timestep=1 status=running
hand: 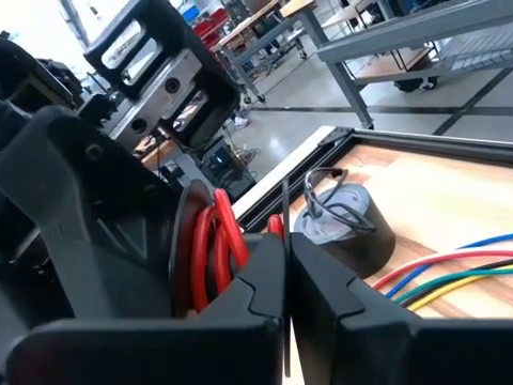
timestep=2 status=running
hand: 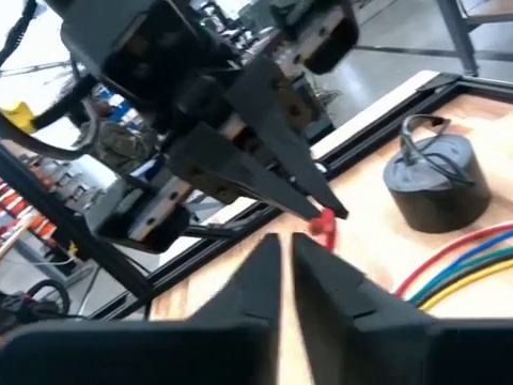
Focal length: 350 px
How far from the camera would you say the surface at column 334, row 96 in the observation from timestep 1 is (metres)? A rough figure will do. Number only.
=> 3.3
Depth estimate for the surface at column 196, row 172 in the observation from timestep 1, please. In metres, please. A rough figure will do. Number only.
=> 2.2
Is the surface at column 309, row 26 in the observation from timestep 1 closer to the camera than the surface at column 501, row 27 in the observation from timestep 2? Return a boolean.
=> True
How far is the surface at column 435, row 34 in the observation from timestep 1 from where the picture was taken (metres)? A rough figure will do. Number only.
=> 1.3
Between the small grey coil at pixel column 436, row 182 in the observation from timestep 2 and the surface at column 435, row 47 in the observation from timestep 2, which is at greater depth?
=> surface at column 435, row 47 in the observation from timestep 2
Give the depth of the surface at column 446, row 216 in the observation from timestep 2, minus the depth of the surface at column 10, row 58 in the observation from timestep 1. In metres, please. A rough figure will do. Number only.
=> 0.2
